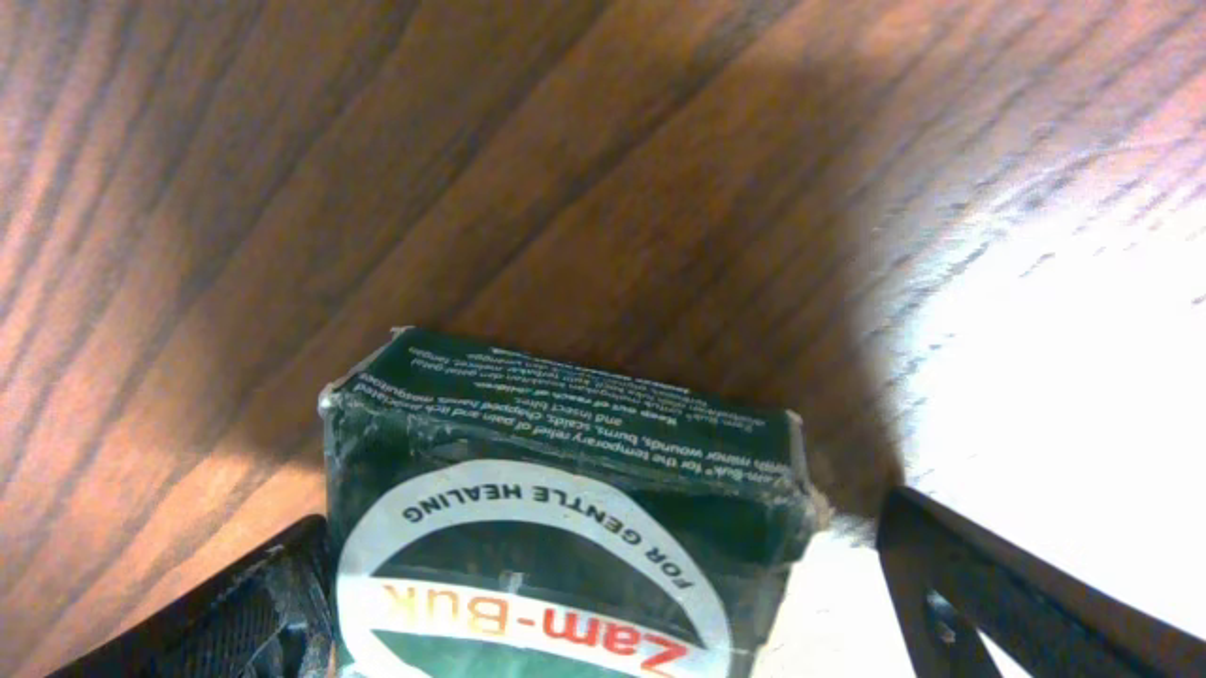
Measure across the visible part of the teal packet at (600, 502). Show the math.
True size ≈ 6.0 cm
Opposite edges: (328, 502), (809, 502)
Size in the image = 809 − 328 = 481 px
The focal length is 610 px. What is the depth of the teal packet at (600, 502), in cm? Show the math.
Distance from the camera = focal length × true size ÷ size in the image = 610 × 6.0 ÷ 481 = 7.6 cm
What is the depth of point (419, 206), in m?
0.09
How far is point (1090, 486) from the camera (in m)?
0.09
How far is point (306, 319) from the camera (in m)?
0.10
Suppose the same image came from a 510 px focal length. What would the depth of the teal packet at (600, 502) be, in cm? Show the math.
Distance from the camera = focal length × true size ÷ size in the image = 510 × 6.0 ÷ 481 = 6.4 cm
